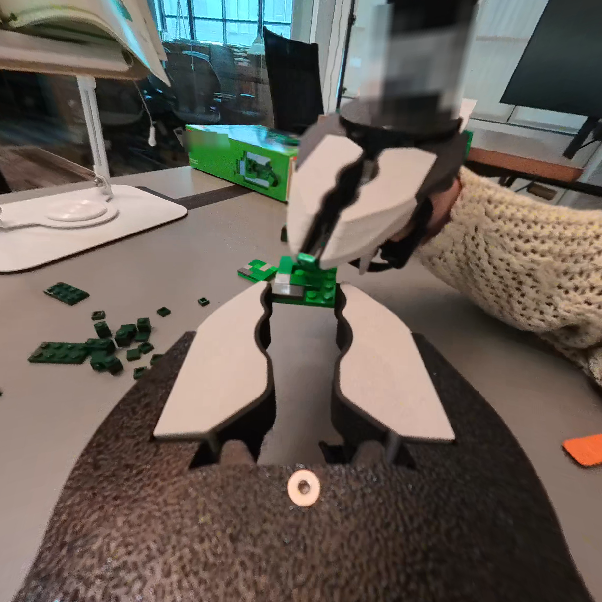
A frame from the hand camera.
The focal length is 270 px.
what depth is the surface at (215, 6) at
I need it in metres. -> 4.210 m or so.
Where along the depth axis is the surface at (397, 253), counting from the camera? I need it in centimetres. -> 16.9 cm or so.
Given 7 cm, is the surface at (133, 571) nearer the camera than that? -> yes
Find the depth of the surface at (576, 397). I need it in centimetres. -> I'd estimate 21.5 cm.
